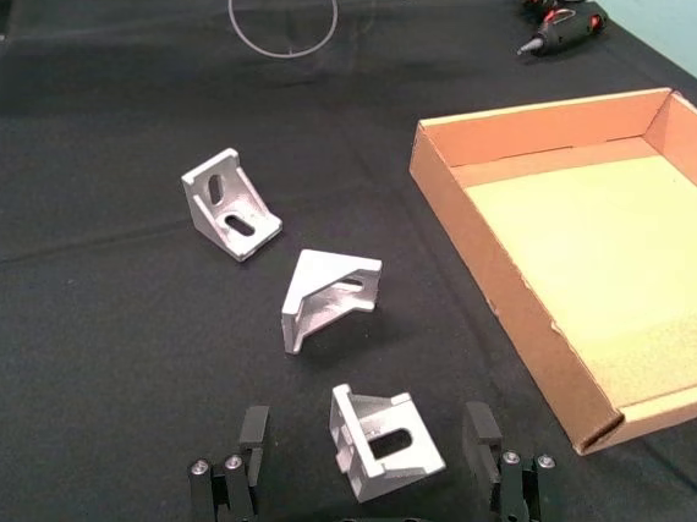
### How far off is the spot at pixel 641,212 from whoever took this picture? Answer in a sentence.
From the lens, the spot at pixel 641,212 is about 32.4 cm away.

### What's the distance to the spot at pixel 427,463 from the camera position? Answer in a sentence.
The spot at pixel 427,463 has a depth from the camera of 19.0 cm.

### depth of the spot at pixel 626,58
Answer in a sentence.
From where the picture was taken, the spot at pixel 626,58 is about 46.3 cm away.

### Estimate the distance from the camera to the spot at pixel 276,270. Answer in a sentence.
From the lens, the spot at pixel 276,270 is about 26.7 cm away.

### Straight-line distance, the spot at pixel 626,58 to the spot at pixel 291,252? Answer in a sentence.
As the crow flies, the spot at pixel 626,58 to the spot at pixel 291,252 is 40.0 cm.

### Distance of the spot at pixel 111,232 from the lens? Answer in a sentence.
The spot at pixel 111,232 appears at a camera distance of 27.5 cm.

